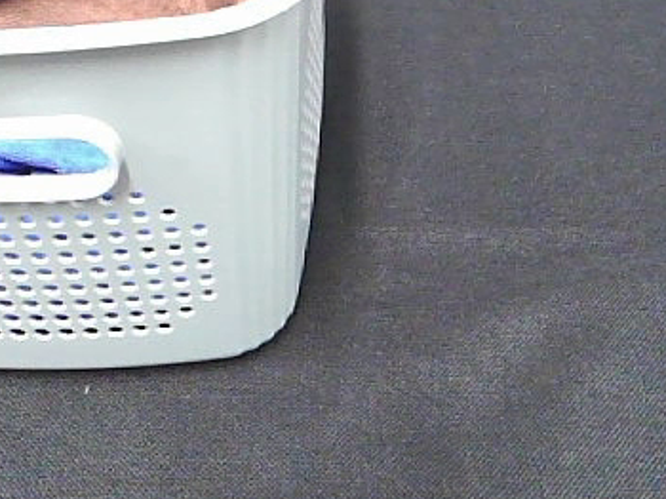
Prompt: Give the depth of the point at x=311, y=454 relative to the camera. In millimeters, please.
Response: Approximately 395mm

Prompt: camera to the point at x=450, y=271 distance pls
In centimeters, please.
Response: Approximately 46cm

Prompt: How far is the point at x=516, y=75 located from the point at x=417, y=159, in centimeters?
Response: Approximately 10cm

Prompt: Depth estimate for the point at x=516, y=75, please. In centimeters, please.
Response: Approximately 56cm

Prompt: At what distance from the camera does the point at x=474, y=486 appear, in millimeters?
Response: Approximately 386mm

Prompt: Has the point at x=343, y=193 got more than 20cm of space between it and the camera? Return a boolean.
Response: True

